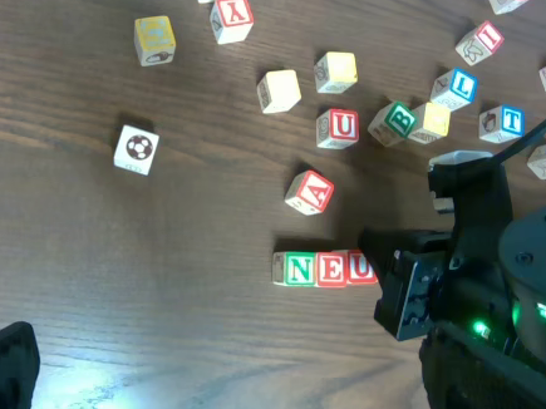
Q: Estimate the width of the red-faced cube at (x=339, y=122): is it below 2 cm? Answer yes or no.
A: No.
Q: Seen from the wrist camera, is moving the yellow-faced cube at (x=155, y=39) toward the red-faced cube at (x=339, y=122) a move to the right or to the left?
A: right
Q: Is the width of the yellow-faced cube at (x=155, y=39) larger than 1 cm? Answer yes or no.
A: Yes.
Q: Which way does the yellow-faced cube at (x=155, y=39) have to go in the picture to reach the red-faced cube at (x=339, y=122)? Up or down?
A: down
